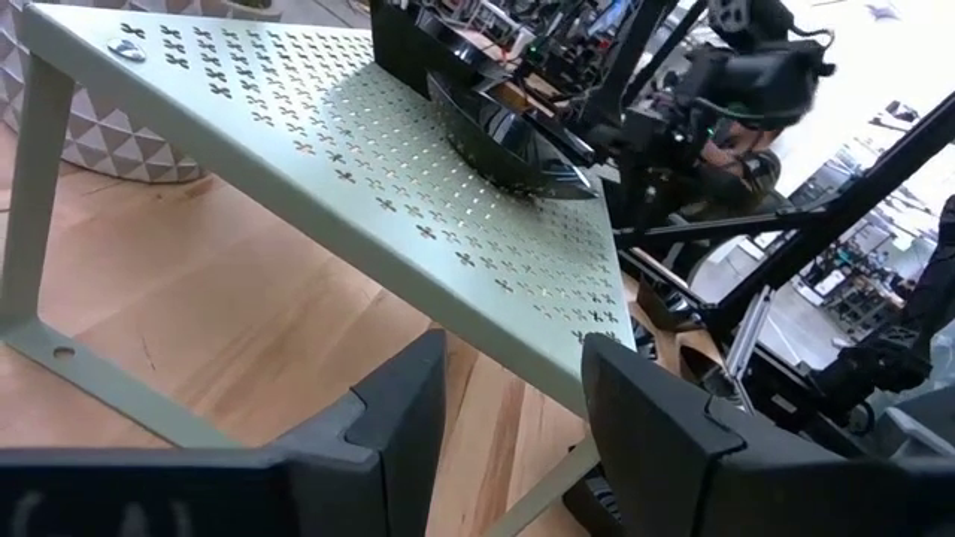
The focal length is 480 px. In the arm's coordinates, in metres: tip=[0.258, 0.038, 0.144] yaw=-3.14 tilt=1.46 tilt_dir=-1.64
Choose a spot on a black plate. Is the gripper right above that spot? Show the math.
Black plate: pixel (475, 129)
Spot straight below the gripper: below the image
Error right in the image ≈ -0.025 m
Error up in the image ≈ 0.125 m
Image right, in the arm's axes = (cos(yaw), sin(yaw)) = (cos(-3.14), sin(-3.14)) = (-1.000, -0.002)
Image up, in the arm's axes = (-sin(yaw), cos(yaw)) = (0.002, -1.000)
Move = error right × image right + error up × image up = -0.025 × (-1.000, -0.002) + 0.125 × (0.002, -1.000) = (0.025, -0.125) m
Target = tip + move = (0.258, 0.038) + (0.025, -0.125) = (0.283, -0.087) m
Length of the move = √(0.025² + (-0.125)²) = 0.127 m
Lined up (within 0.02 m)? 0.127 ≥ 0.02, so no
